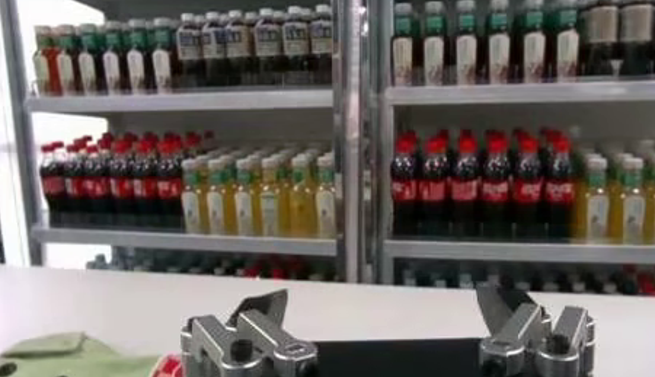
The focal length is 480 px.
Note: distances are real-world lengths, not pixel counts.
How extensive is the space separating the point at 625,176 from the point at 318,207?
0.695m

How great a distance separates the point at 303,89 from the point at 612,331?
85.0 centimetres

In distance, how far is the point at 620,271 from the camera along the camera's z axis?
116.9 cm

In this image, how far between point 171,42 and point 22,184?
1.310 meters

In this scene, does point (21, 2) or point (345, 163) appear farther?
point (21, 2)

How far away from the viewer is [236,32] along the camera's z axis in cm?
120.9

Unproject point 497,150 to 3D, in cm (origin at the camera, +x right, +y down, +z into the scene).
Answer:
(38.7, -8.6, 106.8)

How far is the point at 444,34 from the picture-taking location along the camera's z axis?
3.573ft

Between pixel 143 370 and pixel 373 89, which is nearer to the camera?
pixel 143 370

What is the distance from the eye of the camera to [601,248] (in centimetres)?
98.7

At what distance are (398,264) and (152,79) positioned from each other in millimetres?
811

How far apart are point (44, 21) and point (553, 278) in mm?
2115

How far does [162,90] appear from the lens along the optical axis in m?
1.285

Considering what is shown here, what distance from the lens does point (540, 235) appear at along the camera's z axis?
1057 millimetres

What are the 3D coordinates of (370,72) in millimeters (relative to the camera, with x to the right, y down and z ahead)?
(92, -245, 1015)

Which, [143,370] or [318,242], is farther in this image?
[318,242]

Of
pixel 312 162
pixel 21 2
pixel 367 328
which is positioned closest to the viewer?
pixel 367 328

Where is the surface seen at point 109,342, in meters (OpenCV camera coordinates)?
(-0.238, 0.170, 0.551)

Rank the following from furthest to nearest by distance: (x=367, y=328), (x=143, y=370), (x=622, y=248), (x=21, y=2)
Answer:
(x=21, y=2), (x=622, y=248), (x=367, y=328), (x=143, y=370)

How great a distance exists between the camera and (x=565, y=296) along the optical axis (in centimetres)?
60.2

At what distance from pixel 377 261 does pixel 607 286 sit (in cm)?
57.4

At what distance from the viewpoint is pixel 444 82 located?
111.1cm

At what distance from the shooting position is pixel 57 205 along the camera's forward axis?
1389mm
